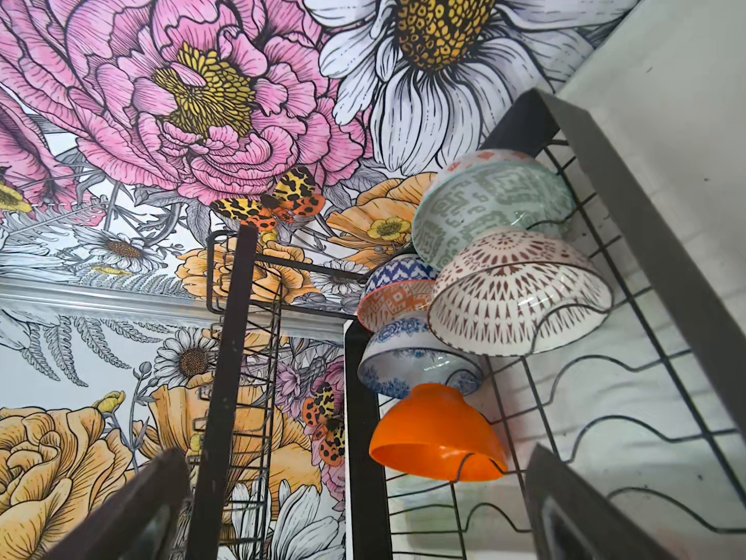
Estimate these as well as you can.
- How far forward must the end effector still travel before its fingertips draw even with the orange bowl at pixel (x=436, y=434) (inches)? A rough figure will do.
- roughly 5 inches
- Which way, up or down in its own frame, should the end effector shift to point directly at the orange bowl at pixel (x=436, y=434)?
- down
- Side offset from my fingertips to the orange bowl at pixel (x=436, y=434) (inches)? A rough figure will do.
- right 2 inches
